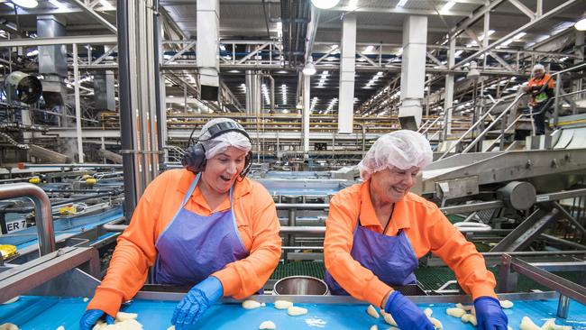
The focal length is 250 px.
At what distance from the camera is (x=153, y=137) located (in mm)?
2248

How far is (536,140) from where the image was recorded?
4.53m

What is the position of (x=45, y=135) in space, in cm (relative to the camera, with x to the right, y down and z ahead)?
(-812, -96, 821)

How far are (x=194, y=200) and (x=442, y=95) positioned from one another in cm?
1488

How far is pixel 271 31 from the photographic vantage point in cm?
892

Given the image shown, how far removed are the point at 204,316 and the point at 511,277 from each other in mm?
1642

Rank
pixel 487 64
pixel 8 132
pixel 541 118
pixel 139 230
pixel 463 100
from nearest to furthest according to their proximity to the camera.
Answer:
pixel 139 230, pixel 541 118, pixel 8 132, pixel 487 64, pixel 463 100

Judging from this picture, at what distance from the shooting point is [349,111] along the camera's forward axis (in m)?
7.38

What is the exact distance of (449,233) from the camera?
1462mm

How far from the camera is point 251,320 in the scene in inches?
43.3

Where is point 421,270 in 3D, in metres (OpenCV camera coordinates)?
(1.95, 1.59, 3.79)

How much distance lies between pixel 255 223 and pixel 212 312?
1.60 feet

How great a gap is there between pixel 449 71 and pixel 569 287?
9481mm

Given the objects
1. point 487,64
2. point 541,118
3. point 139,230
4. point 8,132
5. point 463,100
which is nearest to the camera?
point 139,230

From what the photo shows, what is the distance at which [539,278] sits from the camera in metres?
1.19

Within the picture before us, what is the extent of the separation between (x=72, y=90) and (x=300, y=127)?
10.6m

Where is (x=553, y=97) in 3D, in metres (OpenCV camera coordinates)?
(5.11, -1.32, 4.92)

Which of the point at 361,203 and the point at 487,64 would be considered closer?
the point at 361,203

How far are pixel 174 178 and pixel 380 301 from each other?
1.30 m

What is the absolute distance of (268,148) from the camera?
9797 millimetres

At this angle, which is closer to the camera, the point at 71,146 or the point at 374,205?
the point at 374,205

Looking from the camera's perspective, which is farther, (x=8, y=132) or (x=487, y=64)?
(x=487, y=64)

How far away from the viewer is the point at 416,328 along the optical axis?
3.38 ft
